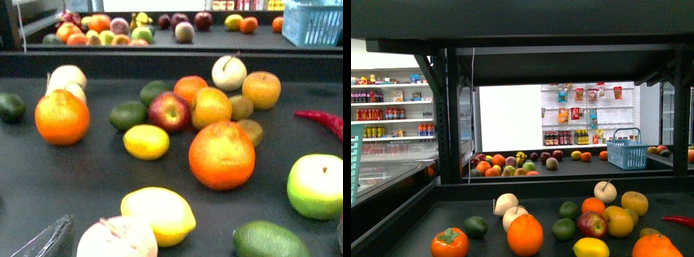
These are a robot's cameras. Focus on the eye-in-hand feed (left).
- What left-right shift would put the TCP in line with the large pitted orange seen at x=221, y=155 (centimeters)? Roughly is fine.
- Right 5 cm
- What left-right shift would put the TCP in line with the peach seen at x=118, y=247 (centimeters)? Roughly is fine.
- Left 6 cm
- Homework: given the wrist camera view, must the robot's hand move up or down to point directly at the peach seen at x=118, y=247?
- Down
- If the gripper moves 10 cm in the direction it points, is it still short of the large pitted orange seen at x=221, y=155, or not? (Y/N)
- Y
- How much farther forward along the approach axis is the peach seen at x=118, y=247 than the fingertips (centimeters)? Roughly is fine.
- 15 cm
